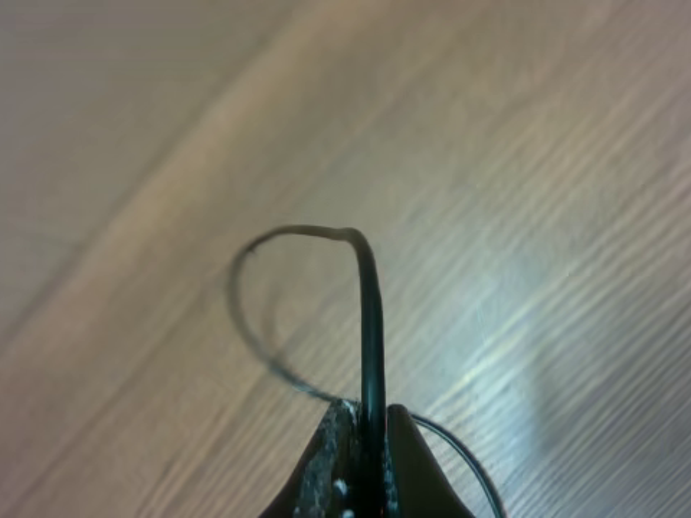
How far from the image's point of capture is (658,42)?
0.330m

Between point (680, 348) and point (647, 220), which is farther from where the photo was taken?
point (647, 220)

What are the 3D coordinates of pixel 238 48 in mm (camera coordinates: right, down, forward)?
(-109, -216, 485)

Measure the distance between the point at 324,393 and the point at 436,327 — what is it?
106 millimetres

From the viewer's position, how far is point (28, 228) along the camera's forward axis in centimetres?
48.1

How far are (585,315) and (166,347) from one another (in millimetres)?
367

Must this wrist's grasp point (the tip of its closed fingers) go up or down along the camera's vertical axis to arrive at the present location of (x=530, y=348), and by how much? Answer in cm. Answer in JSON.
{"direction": "down", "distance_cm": 3.0}

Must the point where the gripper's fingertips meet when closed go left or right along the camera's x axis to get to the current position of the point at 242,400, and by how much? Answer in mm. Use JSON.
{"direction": "left", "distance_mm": 95}

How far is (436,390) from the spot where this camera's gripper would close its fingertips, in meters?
0.264

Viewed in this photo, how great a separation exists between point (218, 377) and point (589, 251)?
324 millimetres

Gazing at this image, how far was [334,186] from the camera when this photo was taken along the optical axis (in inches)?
16.43

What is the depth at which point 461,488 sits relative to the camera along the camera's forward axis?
322 mm

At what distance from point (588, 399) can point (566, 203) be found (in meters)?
0.139

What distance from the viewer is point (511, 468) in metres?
0.312

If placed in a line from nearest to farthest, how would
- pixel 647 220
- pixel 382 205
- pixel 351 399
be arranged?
pixel 647 220 → pixel 351 399 → pixel 382 205

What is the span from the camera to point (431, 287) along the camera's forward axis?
0.362 metres

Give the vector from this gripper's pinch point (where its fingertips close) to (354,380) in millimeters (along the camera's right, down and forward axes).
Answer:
(1, 62, 276)

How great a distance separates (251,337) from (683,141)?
371mm

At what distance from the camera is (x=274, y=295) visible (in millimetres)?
419

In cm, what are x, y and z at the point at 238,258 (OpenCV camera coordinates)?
(-9.9, -0.1, 44.3)

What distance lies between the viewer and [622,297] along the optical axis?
305 mm

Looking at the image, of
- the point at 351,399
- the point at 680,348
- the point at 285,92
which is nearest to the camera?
the point at 680,348

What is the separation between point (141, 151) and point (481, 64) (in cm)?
34.9

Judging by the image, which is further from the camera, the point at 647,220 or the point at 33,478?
the point at 33,478

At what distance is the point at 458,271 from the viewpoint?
356mm

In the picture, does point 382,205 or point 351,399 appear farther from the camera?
point 382,205

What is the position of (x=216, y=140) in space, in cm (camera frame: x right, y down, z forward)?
(-13.1, -12.1, 48.7)
